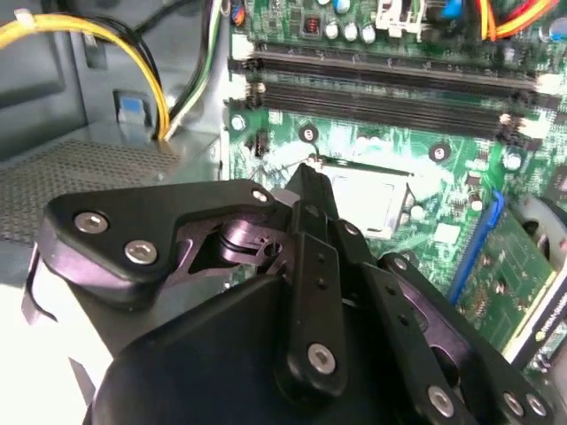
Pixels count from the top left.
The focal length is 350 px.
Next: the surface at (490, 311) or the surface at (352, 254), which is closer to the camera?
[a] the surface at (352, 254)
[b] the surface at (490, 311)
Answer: a
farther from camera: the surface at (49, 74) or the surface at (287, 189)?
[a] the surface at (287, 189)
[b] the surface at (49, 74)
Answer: b
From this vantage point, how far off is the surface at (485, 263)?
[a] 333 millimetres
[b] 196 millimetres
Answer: b
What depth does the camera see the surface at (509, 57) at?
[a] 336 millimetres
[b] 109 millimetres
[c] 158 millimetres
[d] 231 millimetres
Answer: c
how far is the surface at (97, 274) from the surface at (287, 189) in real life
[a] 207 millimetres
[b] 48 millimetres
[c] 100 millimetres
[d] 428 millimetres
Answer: c
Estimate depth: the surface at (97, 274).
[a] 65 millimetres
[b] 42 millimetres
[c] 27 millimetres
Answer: a
